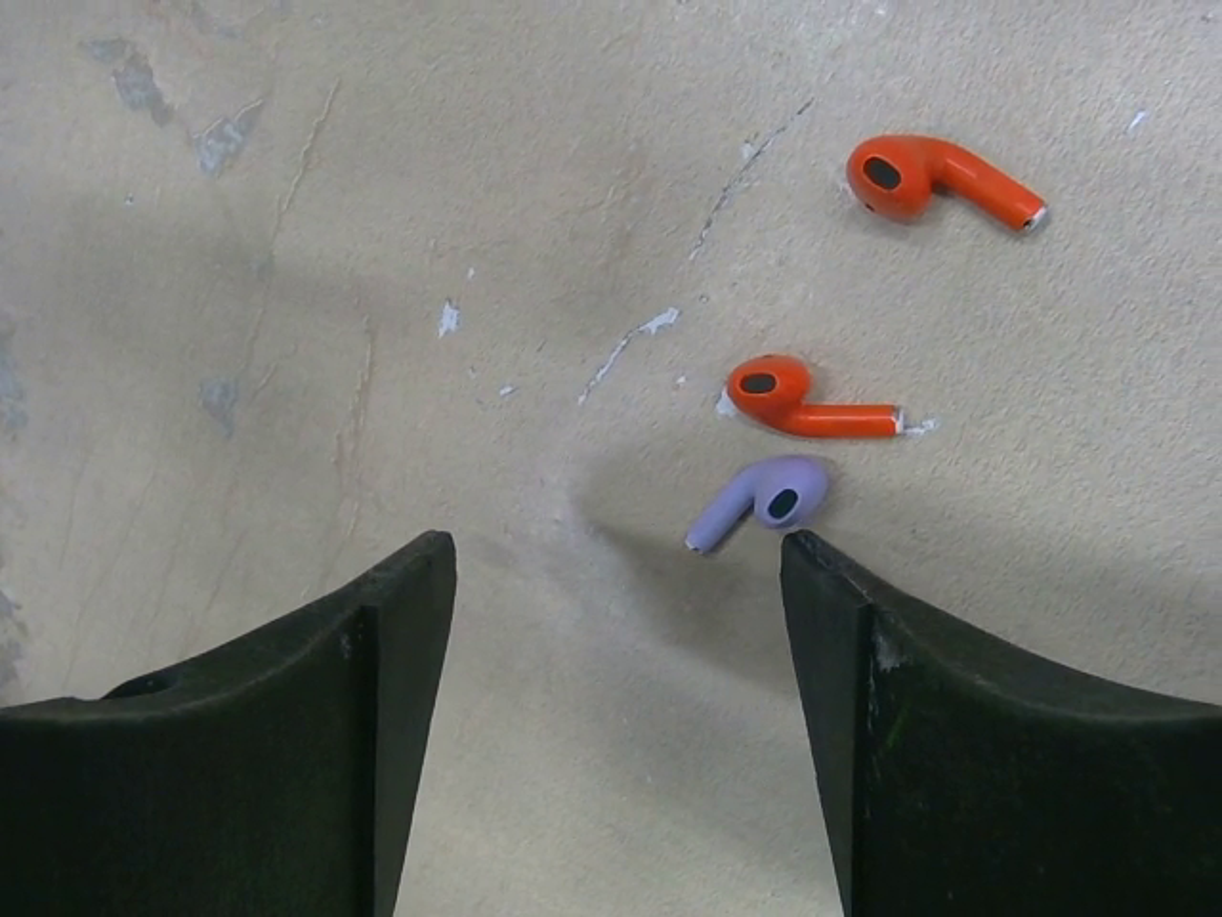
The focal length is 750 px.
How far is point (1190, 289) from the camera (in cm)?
12.0
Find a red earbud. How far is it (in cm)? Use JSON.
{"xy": [898, 170], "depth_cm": 12.1}
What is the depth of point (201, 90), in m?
0.20
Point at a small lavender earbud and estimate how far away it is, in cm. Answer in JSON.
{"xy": [787, 486], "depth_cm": 14.9}
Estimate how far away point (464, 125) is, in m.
0.17
